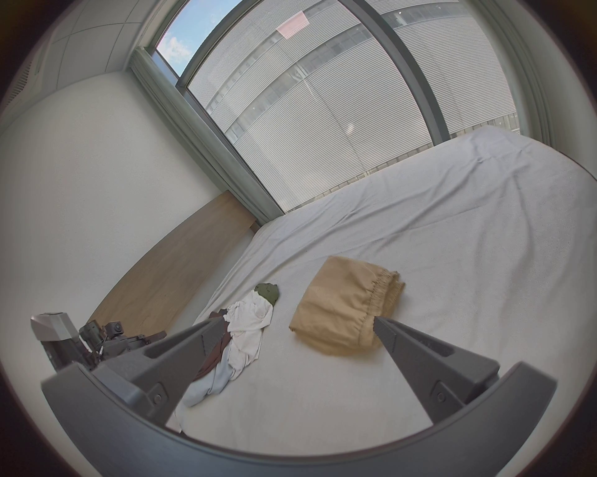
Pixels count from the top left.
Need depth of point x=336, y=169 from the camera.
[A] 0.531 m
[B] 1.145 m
[B] 1.145 m
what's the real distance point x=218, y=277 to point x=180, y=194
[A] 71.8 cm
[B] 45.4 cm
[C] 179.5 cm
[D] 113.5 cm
[A] 71.8 cm
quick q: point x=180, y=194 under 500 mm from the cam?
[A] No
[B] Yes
[A] No
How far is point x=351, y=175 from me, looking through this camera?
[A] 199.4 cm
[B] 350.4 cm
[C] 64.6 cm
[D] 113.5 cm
[D] 113.5 cm
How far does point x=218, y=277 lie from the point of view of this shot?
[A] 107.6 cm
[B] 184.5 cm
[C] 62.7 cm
[A] 107.6 cm
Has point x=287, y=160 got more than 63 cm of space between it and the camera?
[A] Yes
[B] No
[A] Yes
